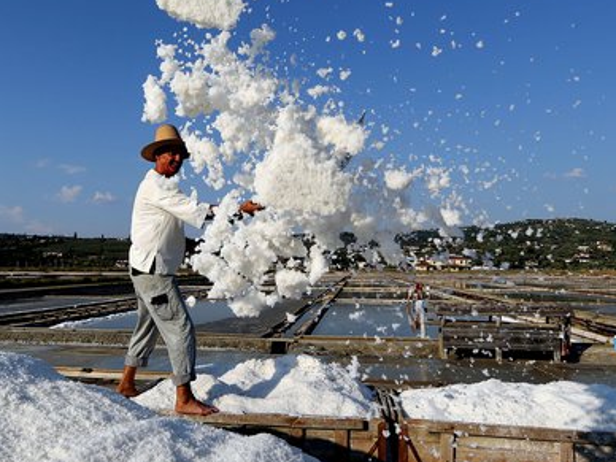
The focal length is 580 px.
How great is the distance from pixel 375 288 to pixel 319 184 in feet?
73.8

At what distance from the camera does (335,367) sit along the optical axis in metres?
4.07

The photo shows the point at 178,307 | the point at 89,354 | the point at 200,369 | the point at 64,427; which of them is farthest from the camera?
the point at 89,354

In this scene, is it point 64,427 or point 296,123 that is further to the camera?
point 296,123

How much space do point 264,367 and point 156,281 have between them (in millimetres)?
1101

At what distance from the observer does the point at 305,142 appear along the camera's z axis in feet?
13.8

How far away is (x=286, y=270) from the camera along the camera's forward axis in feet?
15.3

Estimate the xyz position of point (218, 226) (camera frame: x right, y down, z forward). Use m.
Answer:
(-0.68, -0.03, 4.31)

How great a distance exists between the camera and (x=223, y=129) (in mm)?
4603

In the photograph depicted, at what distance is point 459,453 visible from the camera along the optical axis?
3.00 m

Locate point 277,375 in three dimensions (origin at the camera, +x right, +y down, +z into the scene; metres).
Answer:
(-0.21, 0.98, 3.87)

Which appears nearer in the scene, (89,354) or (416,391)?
(416,391)

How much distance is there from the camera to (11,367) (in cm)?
269

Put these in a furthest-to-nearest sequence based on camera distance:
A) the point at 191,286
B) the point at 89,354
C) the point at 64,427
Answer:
the point at 191,286
the point at 89,354
the point at 64,427

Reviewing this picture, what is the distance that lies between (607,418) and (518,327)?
5396 mm

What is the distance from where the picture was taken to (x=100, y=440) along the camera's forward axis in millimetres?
2091

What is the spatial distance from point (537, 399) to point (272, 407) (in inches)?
62.0

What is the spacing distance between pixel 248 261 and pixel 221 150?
0.92 meters

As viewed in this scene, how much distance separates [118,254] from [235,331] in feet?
220

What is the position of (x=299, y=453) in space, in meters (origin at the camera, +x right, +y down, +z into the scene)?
(-0.04, 0.92, 2.36)

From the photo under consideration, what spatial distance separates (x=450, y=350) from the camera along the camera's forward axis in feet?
26.9

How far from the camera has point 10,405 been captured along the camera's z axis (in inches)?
90.9

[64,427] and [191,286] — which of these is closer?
[64,427]
